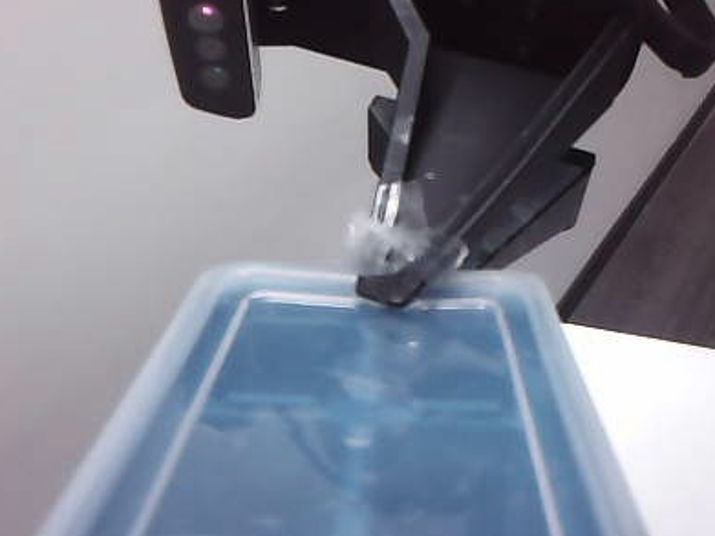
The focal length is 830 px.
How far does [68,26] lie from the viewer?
2.241 ft

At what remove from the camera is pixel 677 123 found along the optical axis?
2.29 metres

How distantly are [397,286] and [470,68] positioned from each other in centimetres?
5.6

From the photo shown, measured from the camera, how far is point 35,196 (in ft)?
2.25

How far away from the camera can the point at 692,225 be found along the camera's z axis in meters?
1.93

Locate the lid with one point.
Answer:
(333, 311)

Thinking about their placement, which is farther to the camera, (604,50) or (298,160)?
(298,160)

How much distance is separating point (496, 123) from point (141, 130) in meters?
0.64

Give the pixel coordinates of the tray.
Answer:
[352, 518]

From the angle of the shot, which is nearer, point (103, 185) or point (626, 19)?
point (626, 19)

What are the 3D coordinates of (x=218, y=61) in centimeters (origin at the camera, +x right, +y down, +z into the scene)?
(-3.8, -5.6, 22.5)

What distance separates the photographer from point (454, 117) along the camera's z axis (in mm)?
173

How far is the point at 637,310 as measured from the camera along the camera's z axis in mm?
1704

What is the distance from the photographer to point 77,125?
705 millimetres

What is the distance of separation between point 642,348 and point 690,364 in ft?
0.12

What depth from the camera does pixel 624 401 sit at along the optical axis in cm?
56.0

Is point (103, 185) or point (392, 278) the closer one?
point (392, 278)

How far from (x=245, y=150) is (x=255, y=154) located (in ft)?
0.05

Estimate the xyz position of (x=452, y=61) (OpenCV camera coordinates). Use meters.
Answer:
(0.021, -0.045, 0.180)
